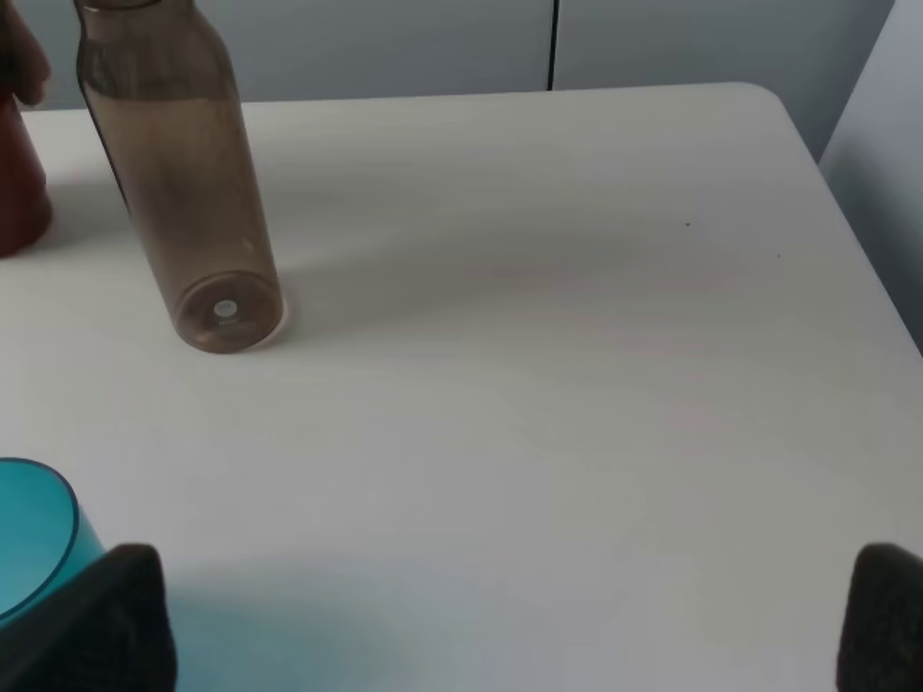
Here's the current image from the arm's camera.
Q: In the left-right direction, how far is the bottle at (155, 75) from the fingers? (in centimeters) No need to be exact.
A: 11 cm to the left
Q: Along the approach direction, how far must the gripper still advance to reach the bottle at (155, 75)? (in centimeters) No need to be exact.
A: approximately 26 cm
